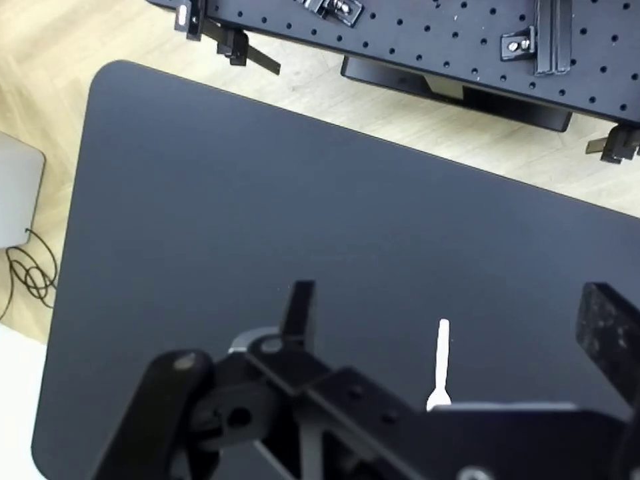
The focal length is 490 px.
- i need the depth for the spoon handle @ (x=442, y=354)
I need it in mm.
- About 616 millimetres from the camera.
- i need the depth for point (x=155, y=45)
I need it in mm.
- About 1457 millimetres from the camera.
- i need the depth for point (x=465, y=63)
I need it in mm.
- About 533 millimetres from the camera.
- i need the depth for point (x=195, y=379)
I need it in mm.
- About 104 millimetres from the camera.
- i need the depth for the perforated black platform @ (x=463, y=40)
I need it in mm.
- About 530 millimetres from the camera.
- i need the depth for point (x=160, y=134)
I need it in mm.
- About 684 millimetres from the camera.
